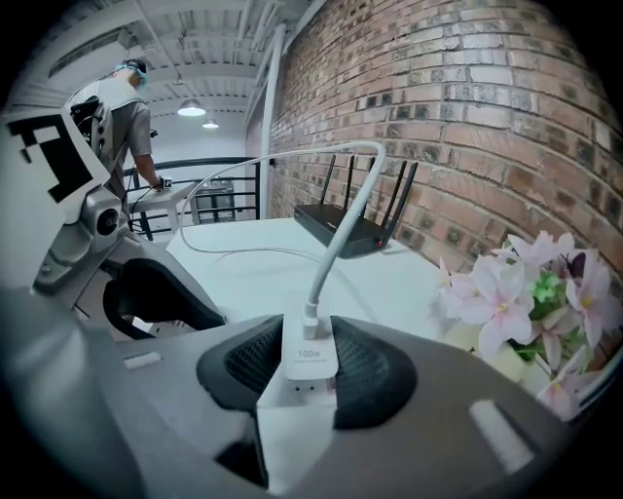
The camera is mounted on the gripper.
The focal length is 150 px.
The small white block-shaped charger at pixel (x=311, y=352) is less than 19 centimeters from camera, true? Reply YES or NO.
YES.
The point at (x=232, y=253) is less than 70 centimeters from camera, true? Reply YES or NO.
YES.
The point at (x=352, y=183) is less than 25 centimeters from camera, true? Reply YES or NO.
NO.
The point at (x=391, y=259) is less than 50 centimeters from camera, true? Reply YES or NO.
YES.
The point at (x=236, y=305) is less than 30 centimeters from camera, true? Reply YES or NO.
YES.
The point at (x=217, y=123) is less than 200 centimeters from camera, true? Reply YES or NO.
NO.
